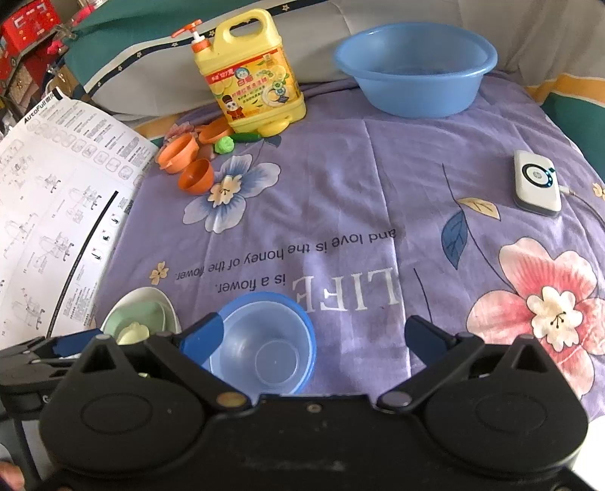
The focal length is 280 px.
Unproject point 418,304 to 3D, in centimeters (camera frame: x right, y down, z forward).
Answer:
(9.6, 4.9, 23.9)

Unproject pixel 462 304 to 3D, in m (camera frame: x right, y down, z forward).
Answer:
(0.134, 0.049, 0.224)

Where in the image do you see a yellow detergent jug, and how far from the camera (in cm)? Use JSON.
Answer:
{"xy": [250, 68], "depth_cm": 38.8}

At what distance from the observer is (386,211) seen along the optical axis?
0.31 meters

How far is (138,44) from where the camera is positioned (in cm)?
44.0

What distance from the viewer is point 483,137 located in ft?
1.06

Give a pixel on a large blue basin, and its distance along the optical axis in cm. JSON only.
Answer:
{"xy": [416, 68], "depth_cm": 46.1}

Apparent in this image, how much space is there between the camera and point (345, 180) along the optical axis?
0.35 m

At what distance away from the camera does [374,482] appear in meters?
0.03

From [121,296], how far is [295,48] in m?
0.57

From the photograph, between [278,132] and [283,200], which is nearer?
[283,200]

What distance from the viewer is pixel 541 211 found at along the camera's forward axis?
0.761ft

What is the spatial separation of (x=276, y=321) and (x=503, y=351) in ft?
0.67

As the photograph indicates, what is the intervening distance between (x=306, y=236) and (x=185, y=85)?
1.631 feet

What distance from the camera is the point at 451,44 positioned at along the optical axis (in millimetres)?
377

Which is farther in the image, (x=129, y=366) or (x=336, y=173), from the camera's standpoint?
(x=336, y=173)

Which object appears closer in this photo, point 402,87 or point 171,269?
point 402,87

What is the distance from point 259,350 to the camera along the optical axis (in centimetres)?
26.0

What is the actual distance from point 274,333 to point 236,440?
0.22 metres
